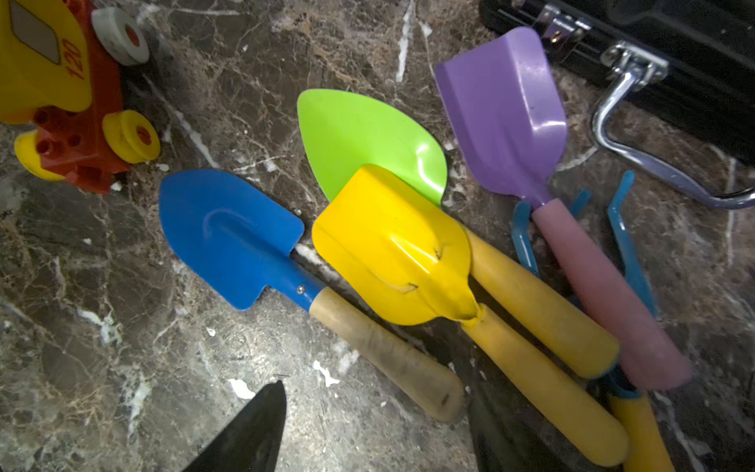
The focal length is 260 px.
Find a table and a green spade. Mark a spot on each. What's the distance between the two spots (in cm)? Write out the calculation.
Table: pixel (122, 327), depth ≈ 16.1 cm
Green spade: pixel (360, 138), depth ≈ 16.3 cm
Gap across the image ≈ 18.0 cm
Depth gap = 16.3 - 16.1 = 0.2 cm
Distance = √(gap across the image² + depth gap²) = √(18.0² + 0.2²) = 18.0 cm
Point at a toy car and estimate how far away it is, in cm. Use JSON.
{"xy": [61, 82], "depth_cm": 13.1}
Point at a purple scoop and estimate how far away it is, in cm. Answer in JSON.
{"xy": [503, 114], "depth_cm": 16.7}
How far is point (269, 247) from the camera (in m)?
0.16
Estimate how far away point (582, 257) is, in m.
0.15
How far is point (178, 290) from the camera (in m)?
0.16
